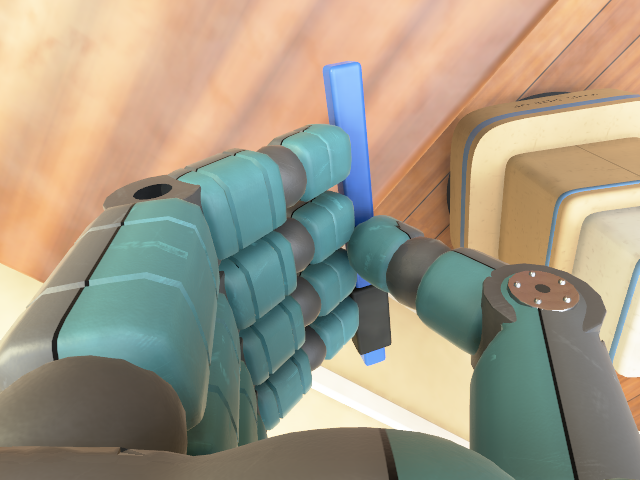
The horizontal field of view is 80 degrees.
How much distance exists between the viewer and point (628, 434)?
76 mm

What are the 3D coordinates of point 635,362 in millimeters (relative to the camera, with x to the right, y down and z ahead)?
(557, 216, 669)

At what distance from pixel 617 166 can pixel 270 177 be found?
3.104 ft

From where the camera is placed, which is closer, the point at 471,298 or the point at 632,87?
the point at 471,298

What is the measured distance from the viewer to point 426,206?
4.058ft

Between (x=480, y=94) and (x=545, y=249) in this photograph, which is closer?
(x=545, y=249)

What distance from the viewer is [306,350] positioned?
16.7cm

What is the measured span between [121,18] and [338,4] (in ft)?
0.46

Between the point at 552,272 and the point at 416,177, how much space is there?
3.654ft

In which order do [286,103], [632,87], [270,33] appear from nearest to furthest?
1. [270,33]
2. [286,103]
3. [632,87]

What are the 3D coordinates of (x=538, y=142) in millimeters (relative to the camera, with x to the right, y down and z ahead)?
(539, -240, 934)

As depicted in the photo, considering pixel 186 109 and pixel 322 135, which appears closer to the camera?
pixel 322 135

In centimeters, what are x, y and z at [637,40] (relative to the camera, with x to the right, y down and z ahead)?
(83.6, -52.5, 99.7)

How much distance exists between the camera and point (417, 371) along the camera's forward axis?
0.97 meters

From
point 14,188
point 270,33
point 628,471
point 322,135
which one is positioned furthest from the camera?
point 14,188

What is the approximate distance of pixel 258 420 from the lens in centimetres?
13.6

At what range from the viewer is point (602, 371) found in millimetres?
88

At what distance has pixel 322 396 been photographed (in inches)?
27.48

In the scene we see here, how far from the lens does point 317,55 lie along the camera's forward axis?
25.2 centimetres

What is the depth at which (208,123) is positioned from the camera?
275 millimetres

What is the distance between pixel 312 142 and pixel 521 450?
0.10 meters

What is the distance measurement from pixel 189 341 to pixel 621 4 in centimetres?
133.7

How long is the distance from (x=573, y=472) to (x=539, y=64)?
1220 mm
